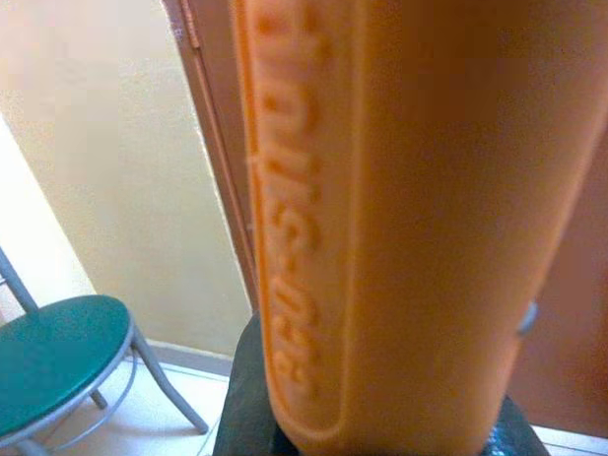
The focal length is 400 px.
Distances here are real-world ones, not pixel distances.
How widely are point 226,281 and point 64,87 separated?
51.5 cm

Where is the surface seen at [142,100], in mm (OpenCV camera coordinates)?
(-298, -234, 734)

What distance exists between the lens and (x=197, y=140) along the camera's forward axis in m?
0.74

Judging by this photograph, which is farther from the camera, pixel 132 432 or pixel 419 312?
pixel 132 432

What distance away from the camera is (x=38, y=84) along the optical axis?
2.604 feet

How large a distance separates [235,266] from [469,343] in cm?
86.1

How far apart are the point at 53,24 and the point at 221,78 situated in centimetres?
33.0

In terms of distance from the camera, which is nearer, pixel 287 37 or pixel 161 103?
pixel 287 37

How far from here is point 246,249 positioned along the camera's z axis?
850mm

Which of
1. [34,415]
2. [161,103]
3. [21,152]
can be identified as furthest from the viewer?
[21,152]

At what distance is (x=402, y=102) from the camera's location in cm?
4.2

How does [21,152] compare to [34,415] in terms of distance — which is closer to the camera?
[34,415]

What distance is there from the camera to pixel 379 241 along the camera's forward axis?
0.161ft

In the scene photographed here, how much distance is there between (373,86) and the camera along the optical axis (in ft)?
0.14

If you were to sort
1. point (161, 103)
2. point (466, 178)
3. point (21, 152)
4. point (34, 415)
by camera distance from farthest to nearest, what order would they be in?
point (21, 152)
point (161, 103)
point (34, 415)
point (466, 178)

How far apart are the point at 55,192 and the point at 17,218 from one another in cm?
9.8

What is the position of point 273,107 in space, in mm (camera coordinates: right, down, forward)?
(-4, -15, 50)

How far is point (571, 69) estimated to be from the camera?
0.04 m

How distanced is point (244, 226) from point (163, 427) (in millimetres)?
540

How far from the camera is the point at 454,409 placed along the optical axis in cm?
5.8

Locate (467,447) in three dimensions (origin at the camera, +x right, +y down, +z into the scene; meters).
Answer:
(0.026, 0.035, 0.062)

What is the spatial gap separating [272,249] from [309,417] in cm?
2.9

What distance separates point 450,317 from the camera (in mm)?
51
